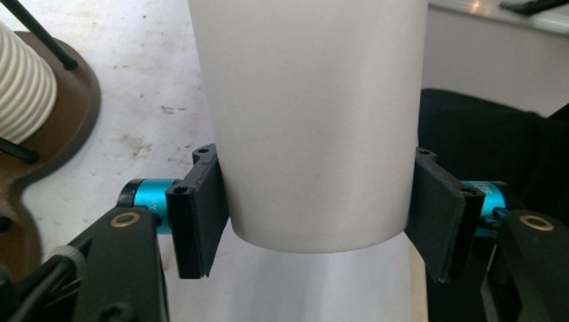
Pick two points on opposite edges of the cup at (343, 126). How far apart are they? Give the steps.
Physical span: about 4.9 cm
Edges: (214, 126), (416, 126)
Span in pixels = 416 - 214 = 202 px
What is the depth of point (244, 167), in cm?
6.7
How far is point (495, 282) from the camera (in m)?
0.063
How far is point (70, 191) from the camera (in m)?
0.171
